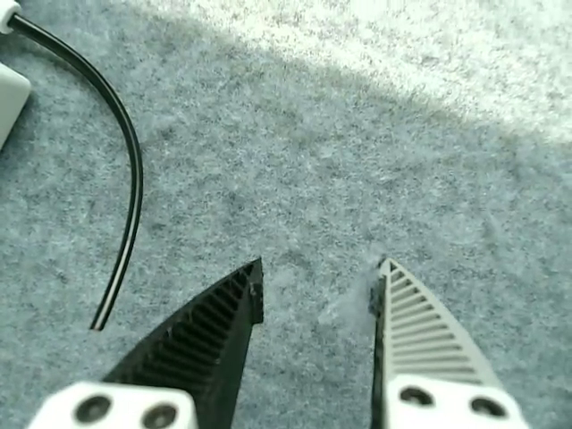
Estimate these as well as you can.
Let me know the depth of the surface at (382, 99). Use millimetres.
156
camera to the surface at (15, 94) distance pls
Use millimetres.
141
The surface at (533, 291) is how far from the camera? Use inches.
6.3
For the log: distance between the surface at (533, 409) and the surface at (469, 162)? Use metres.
0.102
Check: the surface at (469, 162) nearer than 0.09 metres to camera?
no
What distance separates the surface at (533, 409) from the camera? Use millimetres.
161
